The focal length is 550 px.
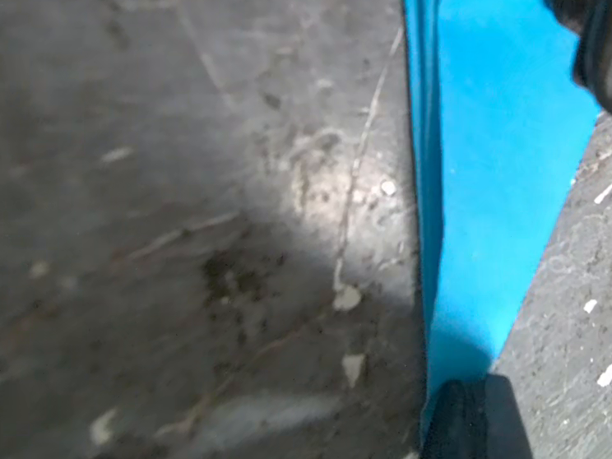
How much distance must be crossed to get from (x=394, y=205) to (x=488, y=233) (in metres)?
0.018

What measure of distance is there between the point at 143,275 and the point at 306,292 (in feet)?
0.063

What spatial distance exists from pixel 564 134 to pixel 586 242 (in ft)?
0.093

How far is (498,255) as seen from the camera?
87 millimetres

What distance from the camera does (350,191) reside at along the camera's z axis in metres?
0.071

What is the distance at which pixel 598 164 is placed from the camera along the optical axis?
0.294 feet

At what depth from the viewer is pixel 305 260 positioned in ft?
0.243

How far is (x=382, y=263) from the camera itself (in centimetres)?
7.9

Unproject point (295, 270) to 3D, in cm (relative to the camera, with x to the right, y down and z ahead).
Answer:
(-0.1, 0.4, 7.4)

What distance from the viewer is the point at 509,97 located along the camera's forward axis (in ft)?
0.237

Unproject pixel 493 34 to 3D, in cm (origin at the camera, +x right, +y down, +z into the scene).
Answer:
(2.4, -2.3, 6.6)

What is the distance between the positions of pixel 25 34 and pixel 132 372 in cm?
3.6

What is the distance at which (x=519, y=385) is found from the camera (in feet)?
0.361

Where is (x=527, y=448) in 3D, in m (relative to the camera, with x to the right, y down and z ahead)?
(0.032, 0.029, 0.080)

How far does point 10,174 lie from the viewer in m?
0.057

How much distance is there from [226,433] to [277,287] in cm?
2.0

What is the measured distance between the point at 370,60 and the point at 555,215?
0.147 feet

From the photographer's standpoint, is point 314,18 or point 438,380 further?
point 438,380

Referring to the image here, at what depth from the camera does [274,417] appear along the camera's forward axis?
8.4cm

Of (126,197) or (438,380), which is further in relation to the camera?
(438,380)
